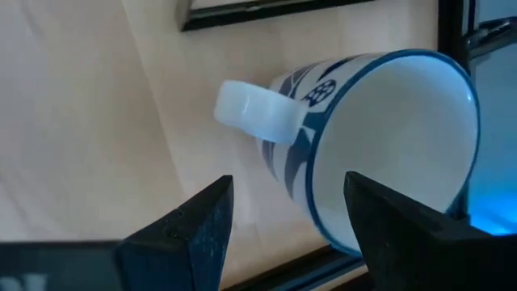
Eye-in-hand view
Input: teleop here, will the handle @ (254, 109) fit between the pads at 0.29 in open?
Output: no
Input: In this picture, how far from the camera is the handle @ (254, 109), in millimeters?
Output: 99 mm
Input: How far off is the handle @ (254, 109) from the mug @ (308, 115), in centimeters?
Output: 2.1 cm
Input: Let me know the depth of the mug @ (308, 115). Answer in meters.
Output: 0.099 m
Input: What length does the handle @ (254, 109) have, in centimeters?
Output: 3.4 cm
